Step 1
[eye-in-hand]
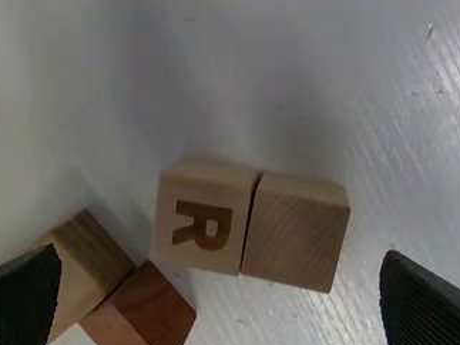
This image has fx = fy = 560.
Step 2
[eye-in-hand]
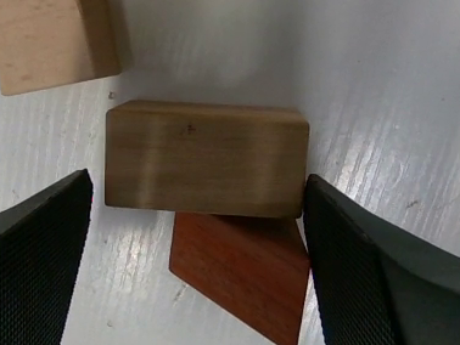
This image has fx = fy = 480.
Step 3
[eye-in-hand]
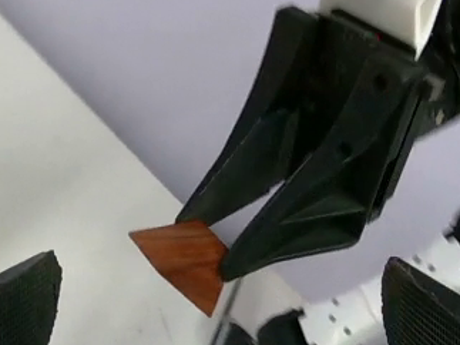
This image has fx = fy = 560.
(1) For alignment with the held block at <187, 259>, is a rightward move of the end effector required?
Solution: No.
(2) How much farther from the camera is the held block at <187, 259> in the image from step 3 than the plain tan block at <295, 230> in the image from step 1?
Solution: 7.9 cm.
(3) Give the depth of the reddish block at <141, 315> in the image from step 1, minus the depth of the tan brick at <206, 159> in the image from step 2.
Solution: 4.4 cm.
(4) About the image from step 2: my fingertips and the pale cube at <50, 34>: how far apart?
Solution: Approx. 6.2 cm.
